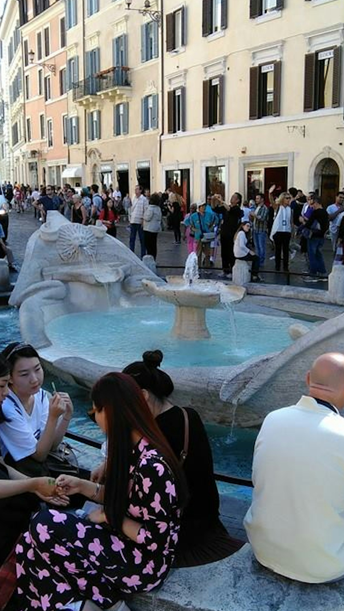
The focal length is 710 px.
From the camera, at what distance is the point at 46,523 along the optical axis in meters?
2.88

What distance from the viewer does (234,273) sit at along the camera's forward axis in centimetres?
1230

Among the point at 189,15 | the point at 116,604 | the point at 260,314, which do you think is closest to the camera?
the point at 116,604

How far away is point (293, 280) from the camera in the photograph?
528 inches

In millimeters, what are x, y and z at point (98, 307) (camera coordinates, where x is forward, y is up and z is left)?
(9873, -32, 1026)

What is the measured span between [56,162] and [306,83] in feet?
80.4

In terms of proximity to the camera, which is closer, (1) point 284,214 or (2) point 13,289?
(2) point 13,289

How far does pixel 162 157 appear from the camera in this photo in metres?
29.8

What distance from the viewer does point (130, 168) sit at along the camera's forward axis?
1288 inches

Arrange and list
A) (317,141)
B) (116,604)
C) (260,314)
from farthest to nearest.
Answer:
(317,141), (260,314), (116,604)

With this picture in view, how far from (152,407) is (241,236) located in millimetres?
9397

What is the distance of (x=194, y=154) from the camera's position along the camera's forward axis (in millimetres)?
27425

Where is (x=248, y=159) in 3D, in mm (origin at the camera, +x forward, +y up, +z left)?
(24424, 4935, -2571)

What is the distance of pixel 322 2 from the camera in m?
21.1

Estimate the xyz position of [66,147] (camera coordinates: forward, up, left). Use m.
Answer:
(41.14, 9.11, 6.06)

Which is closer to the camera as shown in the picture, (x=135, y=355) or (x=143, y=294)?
(x=135, y=355)

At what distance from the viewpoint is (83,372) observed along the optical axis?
21.4 ft

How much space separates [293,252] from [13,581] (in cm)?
1546

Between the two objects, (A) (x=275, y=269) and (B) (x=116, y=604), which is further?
(A) (x=275, y=269)

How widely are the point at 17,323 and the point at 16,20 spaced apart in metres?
48.0

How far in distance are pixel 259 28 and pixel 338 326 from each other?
2073 centimetres

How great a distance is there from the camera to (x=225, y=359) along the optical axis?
7.35 meters

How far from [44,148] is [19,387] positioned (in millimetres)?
43738
